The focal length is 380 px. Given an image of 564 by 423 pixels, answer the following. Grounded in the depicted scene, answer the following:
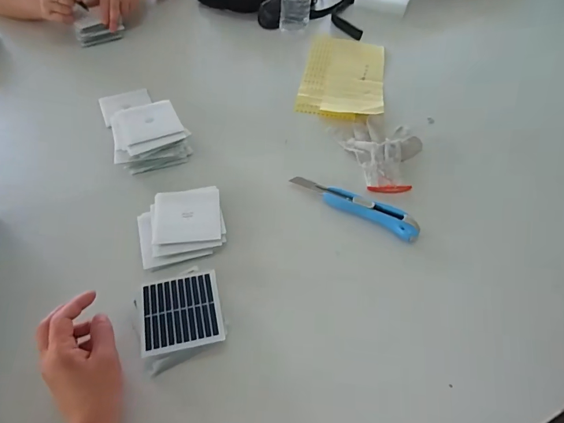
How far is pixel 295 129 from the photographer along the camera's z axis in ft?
2.173

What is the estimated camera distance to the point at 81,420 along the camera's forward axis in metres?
0.324

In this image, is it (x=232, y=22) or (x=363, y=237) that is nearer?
(x=363, y=237)

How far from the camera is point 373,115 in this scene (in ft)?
2.237

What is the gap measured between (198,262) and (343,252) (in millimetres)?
196

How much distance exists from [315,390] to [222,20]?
826 millimetres

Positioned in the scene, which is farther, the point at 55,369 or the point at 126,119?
the point at 126,119

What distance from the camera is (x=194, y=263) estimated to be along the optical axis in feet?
1.567

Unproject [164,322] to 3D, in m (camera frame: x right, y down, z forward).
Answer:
(-0.132, 0.125, 0.417)

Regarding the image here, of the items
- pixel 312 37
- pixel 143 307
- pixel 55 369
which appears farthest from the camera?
pixel 312 37

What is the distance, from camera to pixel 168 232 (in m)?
0.494

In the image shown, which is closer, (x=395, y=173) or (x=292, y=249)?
(x=292, y=249)

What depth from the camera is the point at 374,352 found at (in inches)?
19.64

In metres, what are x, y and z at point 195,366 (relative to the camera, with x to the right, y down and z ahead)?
(-0.104, 0.186, 0.445)

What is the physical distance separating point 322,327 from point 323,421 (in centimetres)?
11.5

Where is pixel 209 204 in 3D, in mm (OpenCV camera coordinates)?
(-103, -10, 527)

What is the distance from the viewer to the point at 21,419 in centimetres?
41.1

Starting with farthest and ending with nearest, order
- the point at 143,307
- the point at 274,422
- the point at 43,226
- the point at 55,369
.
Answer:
1. the point at 43,226
2. the point at 274,422
3. the point at 143,307
4. the point at 55,369

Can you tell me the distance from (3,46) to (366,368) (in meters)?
0.916

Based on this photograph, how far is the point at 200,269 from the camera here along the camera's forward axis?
1.528ft

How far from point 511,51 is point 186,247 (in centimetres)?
82.1

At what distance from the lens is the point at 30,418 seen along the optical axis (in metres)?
0.416

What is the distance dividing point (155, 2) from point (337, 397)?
100.3cm
